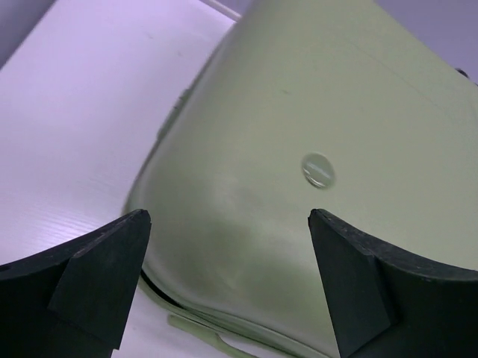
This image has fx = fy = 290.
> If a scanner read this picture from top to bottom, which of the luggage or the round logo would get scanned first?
the luggage
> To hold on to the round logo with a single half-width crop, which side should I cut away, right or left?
left
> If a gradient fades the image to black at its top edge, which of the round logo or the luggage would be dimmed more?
the luggage
